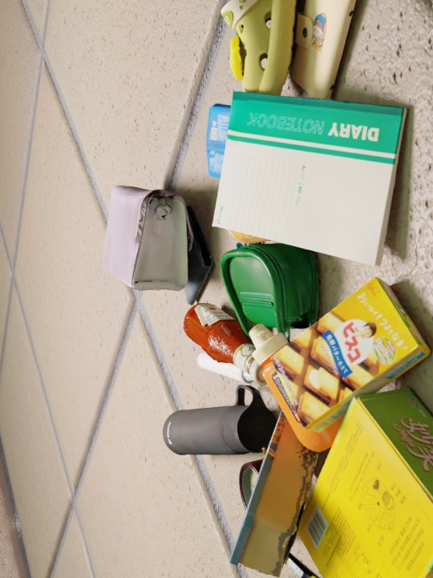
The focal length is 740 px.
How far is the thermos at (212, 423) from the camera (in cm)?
102.4
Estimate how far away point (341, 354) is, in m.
0.693
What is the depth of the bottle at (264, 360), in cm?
78.7
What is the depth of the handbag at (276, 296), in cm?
85.6
